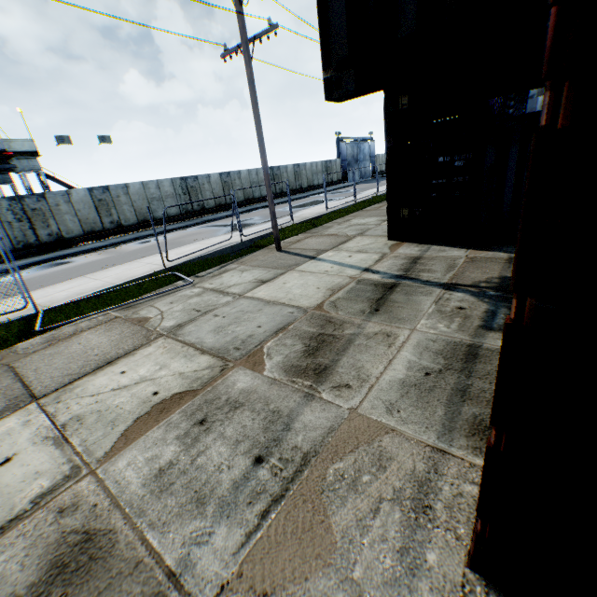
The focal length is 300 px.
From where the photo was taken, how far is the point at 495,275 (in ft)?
20.2

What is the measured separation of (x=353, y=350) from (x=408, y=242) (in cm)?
616

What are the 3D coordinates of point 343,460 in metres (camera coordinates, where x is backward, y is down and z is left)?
(-2.77, 1.50, -0.42)

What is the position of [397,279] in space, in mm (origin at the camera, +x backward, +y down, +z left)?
(-6684, -428, -2224)

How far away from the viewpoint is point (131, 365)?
15.9 ft

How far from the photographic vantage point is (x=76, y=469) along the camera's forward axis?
308 cm

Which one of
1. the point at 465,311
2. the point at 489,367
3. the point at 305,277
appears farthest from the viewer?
the point at 305,277

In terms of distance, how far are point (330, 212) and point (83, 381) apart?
16.3m

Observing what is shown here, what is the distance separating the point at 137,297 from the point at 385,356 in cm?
710

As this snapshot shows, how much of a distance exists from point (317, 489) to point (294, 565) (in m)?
0.56

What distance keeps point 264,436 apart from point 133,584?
1434 millimetres

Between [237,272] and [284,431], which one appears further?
[237,272]

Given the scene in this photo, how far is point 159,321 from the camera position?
6340 millimetres

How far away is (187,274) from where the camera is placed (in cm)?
966

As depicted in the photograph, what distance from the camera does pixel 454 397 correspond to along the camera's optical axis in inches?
129

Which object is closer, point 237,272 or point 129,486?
point 129,486

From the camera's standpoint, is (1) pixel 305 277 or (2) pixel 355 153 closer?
(1) pixel 305 277

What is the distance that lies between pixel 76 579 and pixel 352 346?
141 inches

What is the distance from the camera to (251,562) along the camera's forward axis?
2.13 metres

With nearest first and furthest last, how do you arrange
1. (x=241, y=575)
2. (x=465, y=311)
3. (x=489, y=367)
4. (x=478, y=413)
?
(x=241, y=575), (x=478, y=413), (x=489, y=367), (x=465, y=311)

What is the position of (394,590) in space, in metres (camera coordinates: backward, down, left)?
(-1.89, 1.85, -0.60)

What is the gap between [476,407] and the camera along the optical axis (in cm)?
312

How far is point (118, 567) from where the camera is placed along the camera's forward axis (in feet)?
7.26
